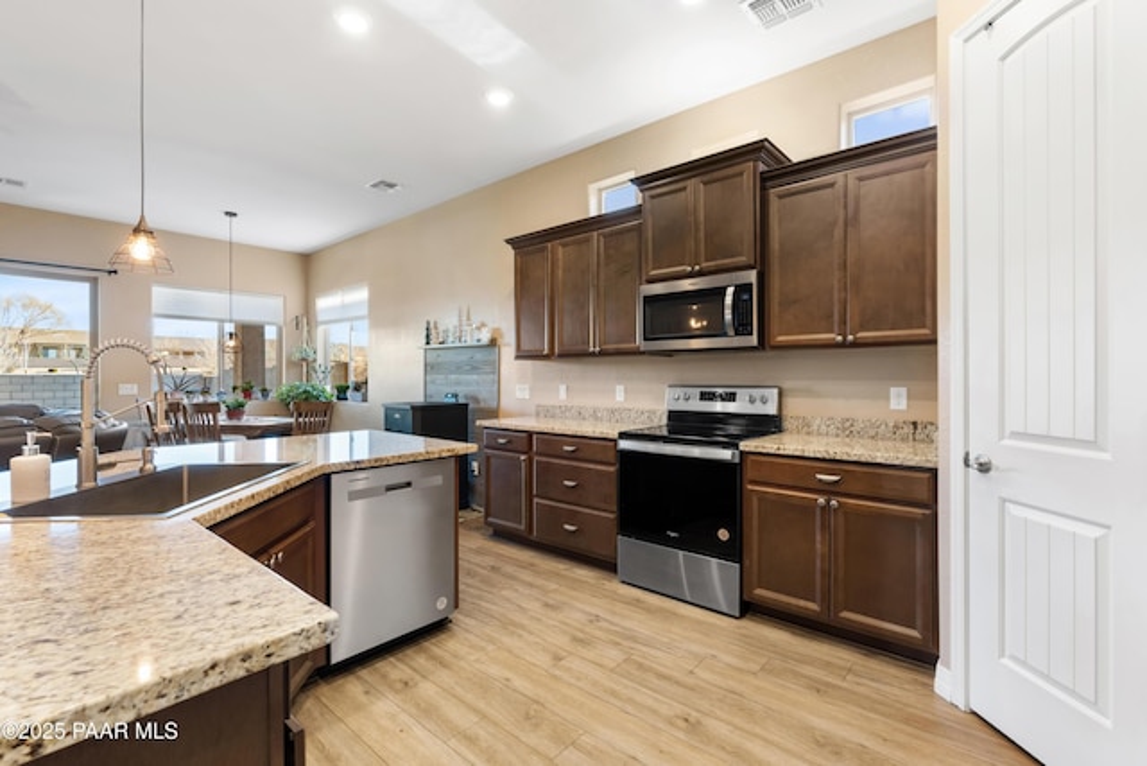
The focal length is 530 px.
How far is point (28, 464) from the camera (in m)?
1.357
